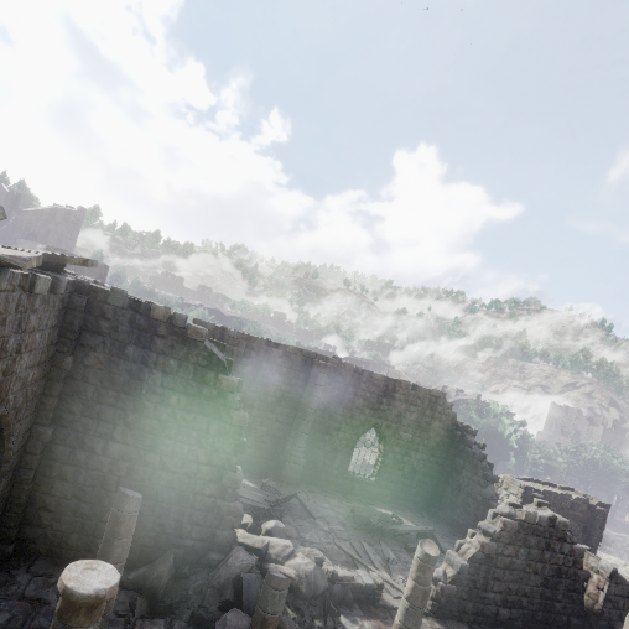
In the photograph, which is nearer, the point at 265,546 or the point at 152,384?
the point at 152,384

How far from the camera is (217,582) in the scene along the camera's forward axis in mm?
9683

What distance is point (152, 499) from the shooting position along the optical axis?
32.8 feet

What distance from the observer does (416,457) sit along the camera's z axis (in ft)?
74.7

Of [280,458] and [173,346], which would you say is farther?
[280,458]

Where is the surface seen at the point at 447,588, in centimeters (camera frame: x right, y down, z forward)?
(420, 876, 1225)

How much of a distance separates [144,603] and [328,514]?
10.4m

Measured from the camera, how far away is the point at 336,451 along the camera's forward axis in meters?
21.5

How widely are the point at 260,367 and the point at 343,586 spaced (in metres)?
11.0

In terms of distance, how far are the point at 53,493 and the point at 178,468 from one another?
305 cm

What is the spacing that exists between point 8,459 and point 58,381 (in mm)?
1965

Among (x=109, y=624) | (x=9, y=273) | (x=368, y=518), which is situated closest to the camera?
(x=9, y=273)

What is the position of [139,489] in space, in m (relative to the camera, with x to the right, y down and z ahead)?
(-4.60, 4.64, 9.90)

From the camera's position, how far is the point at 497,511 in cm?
1334

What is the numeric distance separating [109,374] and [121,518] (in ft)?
12.9

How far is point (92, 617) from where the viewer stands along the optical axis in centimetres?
393

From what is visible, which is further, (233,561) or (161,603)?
(233,561)

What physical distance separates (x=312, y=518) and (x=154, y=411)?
10013mm

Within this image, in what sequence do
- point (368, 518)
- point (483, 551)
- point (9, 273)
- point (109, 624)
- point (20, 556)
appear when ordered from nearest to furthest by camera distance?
point (9, 273) → point (109, 624) → point (20, 556) → point (483, 551) → point (368, 518)

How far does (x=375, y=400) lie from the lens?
22.2 m

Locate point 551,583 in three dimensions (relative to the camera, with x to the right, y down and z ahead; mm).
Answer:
(8096, 9296, 13407)

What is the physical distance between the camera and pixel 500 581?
12.8 metres

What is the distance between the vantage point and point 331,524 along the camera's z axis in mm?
16711
